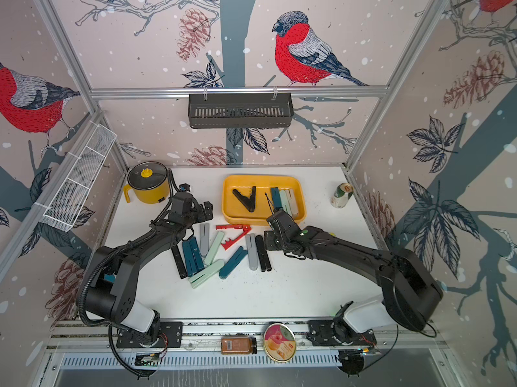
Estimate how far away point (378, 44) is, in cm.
84.1
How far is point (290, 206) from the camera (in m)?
1.04
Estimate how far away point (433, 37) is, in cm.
77.3
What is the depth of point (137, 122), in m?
1.08
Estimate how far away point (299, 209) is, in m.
1.03
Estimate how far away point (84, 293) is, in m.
0.41
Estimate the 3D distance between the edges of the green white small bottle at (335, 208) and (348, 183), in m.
0.12
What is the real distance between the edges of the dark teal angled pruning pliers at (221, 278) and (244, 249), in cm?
13.6
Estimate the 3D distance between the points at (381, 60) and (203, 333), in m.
1.16
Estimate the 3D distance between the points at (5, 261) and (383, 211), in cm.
127.1
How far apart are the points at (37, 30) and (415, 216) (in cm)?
136.7
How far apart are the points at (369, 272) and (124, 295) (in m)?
0.49
